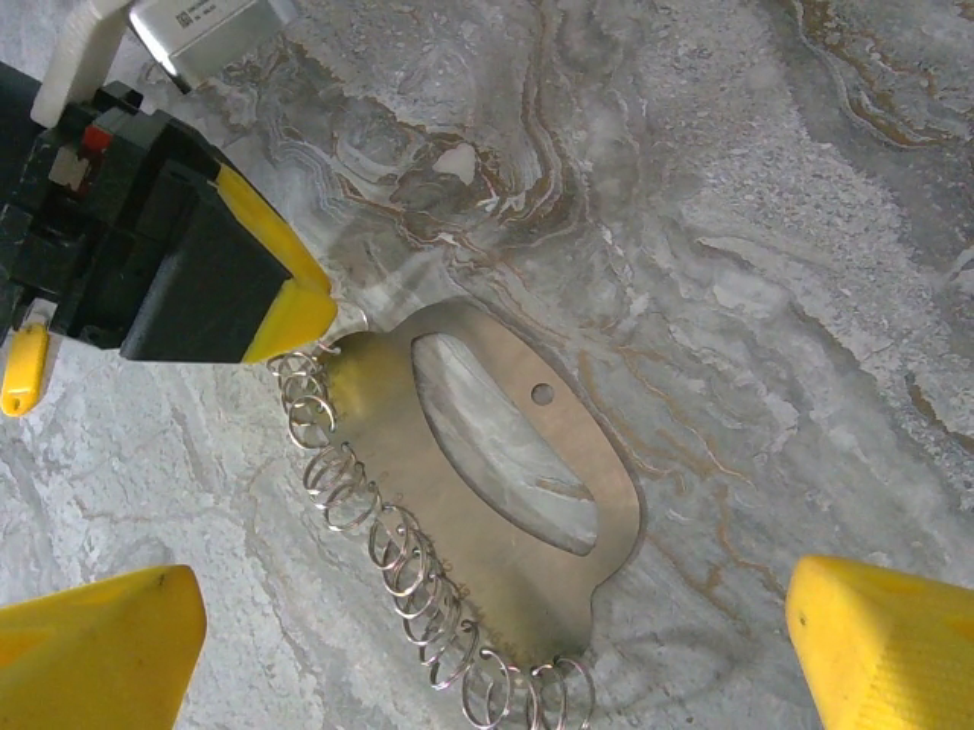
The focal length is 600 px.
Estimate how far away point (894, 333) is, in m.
0.191
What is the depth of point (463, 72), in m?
0.275
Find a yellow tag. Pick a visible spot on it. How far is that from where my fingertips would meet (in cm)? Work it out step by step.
Where the fingertips would meet: pixel (495, 590), depth ≈ 9.3 cm
Yellow tag: pixel (28, 349), depth ≈ 29.8 cm
Forward = object depth - fingertip depth = 29.8 - 9.3 = 20.5 cm
Right of the fingertips ≈ -23.5 cm
Down from the fingertips ≈ -4.4 cm
Total distance = √(forward² + right² + down²) = √(20.5² + (-23.5)² + (-4.4)²) = 31.5 cm
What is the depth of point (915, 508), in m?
0.175
